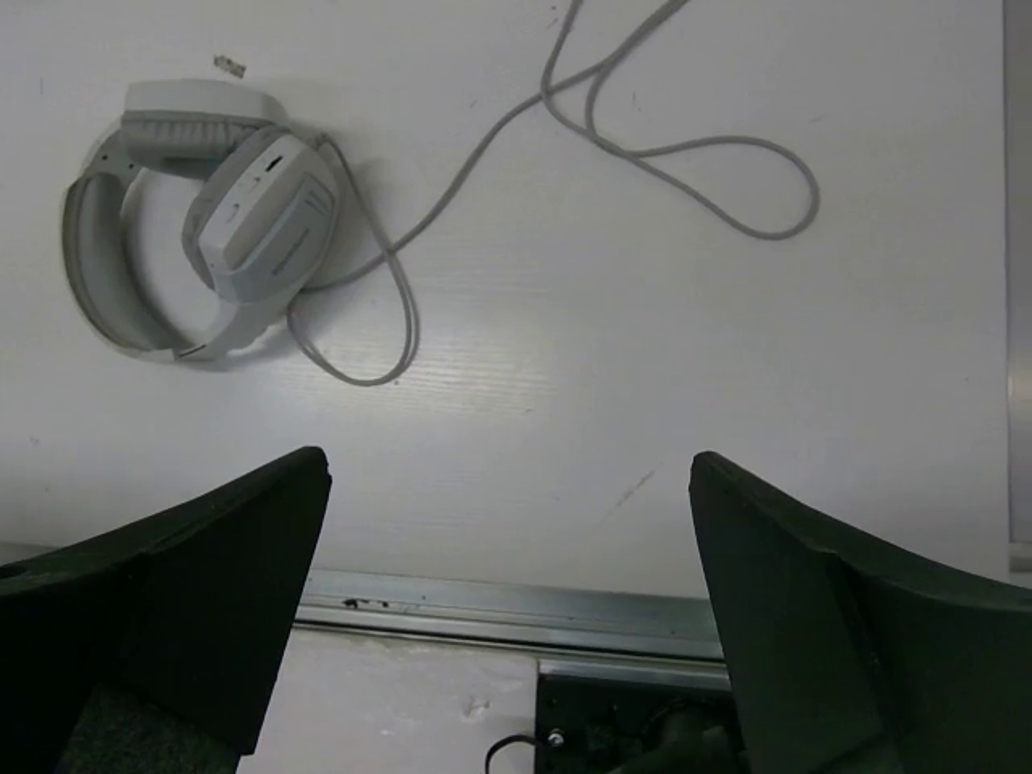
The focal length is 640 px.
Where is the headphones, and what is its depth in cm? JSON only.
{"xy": [260, 221], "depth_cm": 38.9}
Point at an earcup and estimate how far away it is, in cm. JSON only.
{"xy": [220, 181], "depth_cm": 39.0}
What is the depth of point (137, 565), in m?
0.080
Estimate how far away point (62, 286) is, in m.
0.512
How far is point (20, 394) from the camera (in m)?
0.512
